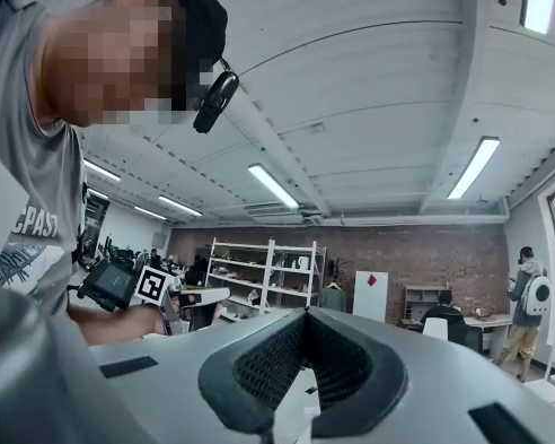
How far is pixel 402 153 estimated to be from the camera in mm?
1653

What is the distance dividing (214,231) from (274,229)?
2606mm

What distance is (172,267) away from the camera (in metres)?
5.581

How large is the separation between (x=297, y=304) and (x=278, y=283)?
65.2 centimetres

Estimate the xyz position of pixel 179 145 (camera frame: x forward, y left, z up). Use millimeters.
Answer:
(2417, 1537, 1173)

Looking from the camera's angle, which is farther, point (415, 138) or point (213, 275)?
point (213, 275)

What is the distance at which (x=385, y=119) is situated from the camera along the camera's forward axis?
1.331 metres

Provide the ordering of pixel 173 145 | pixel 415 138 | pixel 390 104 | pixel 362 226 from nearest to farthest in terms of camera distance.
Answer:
pixel 390 104, pixel 415 138, pixel 173 145, pixel 362 226

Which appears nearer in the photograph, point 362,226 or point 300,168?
point 300,168

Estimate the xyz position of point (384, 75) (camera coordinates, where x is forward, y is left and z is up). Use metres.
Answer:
(0.948, -0.800, 1.198)

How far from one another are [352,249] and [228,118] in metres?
3.104

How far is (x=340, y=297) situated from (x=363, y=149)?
2.327 metres

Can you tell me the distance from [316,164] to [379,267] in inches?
88.79

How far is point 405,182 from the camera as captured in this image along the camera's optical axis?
213.2 cm

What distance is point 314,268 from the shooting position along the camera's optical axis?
3155 millimetres

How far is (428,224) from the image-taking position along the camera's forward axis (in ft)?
8.202

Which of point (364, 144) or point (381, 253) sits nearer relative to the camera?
point (364, 144)

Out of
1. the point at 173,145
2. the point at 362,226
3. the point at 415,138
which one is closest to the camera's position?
the point at 415,138

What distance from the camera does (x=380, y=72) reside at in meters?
0.942

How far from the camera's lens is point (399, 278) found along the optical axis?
255.0cm

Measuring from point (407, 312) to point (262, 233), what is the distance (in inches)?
151.88

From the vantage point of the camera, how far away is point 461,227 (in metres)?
2.096

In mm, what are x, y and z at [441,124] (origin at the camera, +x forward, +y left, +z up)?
(1089, -1585, 1001)
